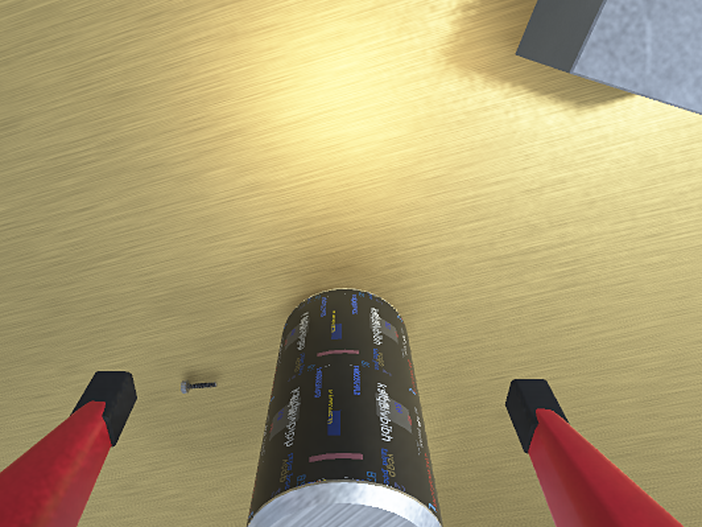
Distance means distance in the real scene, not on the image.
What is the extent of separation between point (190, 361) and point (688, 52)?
0.253 meters

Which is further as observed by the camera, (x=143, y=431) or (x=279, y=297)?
(x=143, y=431)

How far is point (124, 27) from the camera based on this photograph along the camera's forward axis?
200mm

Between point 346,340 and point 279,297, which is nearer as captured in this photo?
point 346,340

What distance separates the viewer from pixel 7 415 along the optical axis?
0.967ft

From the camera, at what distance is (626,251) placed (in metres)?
0.249

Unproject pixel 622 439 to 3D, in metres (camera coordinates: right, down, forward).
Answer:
(0.161, 0.104, 0.307)

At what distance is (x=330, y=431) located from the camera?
0.555 ft

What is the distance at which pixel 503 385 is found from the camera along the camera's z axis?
287 millimetres

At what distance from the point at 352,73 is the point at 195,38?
0.065 m

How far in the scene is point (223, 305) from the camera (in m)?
0.261

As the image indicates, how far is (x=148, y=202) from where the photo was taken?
23.4 cm

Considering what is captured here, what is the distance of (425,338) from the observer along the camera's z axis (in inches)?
10.69

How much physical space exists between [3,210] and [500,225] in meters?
0.235

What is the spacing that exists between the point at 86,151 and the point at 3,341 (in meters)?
0.126

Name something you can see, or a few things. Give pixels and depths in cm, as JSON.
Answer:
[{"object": "cube", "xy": [652, 24], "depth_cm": 15.1}, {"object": "bolt", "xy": [189, 386], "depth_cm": 27.9}, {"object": "can", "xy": [345, 452], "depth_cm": 16.1}]

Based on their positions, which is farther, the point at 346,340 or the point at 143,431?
the point at 143,431

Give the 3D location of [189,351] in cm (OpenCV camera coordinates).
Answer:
(-8.8, 4.8, 27.4)
